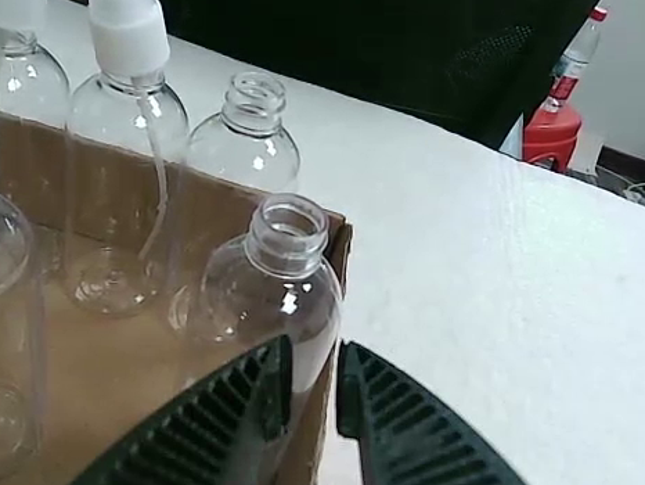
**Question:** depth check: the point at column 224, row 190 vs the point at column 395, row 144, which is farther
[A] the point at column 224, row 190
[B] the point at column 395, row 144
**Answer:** B

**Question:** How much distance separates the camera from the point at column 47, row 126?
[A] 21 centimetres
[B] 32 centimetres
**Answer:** A

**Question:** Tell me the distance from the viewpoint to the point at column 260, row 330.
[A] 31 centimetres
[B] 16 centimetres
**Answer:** B

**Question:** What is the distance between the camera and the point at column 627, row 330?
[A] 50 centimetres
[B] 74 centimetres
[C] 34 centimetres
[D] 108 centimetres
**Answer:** C

